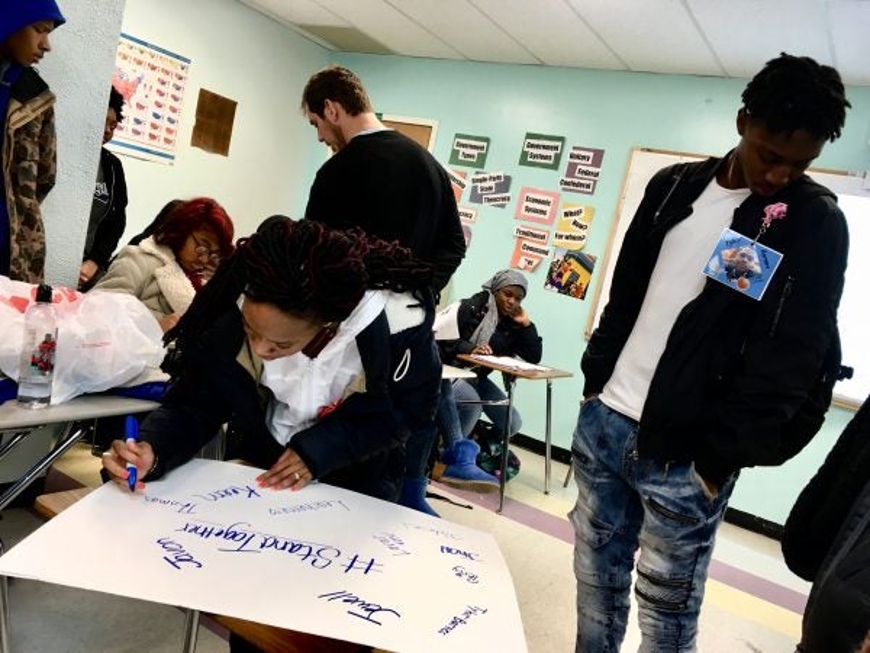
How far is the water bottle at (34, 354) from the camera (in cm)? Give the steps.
Edges: (46, 284), (32, 408)
Real span: about 25.7 cm
Apparent span = sqrt((46 - 32)^2 + (408 - 284)^2) = 125 px
Focal length: about 620 px
Distance = focal length * real span / apparent span = 620 * 25.7 / 125 = 127.5 cm
